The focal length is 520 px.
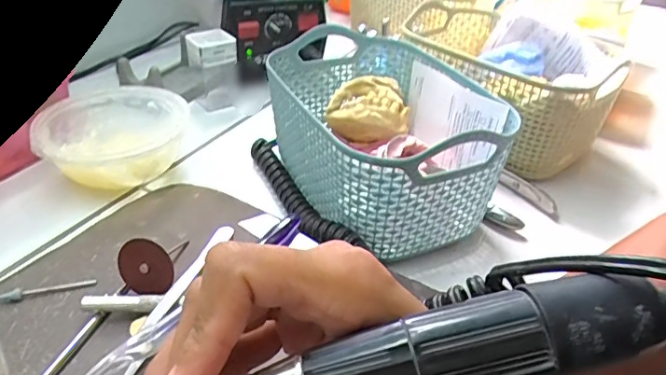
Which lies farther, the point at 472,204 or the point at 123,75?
the point at 123,75

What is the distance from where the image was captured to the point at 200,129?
0.460 metres

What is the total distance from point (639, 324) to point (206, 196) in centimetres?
27.4

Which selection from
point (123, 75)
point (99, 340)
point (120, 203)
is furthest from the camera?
point (123, 75)

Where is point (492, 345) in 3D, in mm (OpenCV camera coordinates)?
(45, 45, 146)

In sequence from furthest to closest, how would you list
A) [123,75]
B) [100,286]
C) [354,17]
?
[354,17] → [123,75] → [100,286]

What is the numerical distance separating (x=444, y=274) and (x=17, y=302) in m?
0.238

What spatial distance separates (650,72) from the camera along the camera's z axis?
1.990ft

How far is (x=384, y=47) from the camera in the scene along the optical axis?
40.4 cm

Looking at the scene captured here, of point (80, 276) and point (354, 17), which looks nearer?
point (80, 276)

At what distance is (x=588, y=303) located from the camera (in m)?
0.148

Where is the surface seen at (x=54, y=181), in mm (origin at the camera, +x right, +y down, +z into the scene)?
(-192, -4, 357)

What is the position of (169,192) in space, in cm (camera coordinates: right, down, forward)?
(-11.4, 0.4, 36.0)

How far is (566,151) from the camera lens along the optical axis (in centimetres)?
38.2

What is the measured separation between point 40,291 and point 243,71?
0.284 meters

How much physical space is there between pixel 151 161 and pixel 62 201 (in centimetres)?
6.3

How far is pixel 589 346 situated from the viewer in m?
0.144

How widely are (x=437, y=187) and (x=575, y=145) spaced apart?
160 mm

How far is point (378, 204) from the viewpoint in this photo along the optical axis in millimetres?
280

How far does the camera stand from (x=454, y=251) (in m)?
0.329

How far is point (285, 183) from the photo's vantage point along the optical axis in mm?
358

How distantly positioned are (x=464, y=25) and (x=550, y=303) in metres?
0.381

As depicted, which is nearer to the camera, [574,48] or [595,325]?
[595,325]
